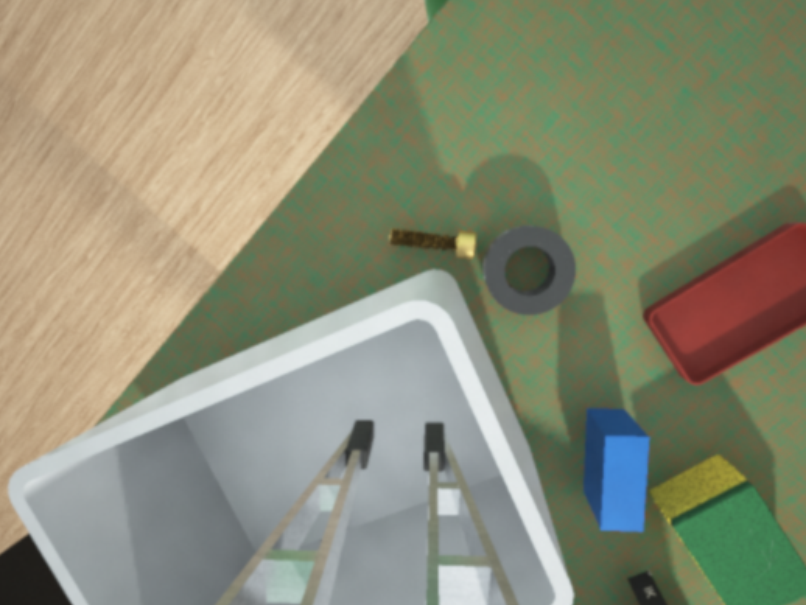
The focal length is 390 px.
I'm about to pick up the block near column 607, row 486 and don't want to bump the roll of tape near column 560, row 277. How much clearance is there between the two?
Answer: 8.2 cm
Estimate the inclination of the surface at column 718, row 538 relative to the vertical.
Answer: 90°
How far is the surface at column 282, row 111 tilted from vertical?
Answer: 90°
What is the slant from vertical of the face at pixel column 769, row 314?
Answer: 90°
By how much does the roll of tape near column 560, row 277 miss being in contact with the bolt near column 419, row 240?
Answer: 0.8 cm
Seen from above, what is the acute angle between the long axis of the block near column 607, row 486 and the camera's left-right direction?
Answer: 88°
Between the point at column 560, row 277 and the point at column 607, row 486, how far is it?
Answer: 13.5 cm
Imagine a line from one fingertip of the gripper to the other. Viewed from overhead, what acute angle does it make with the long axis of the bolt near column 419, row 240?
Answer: 4°
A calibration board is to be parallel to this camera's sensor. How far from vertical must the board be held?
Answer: 76°
